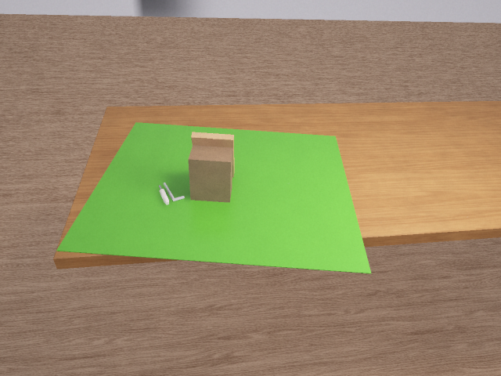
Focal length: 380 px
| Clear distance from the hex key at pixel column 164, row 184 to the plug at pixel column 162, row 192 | 0.5 cm |
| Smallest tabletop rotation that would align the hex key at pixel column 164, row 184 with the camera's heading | 31 deg |
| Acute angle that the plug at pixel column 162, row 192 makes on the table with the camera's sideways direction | 65 deg |
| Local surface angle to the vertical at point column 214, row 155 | 90 deg |
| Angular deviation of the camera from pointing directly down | 53 deg |
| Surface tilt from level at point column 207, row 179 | 90 deg |
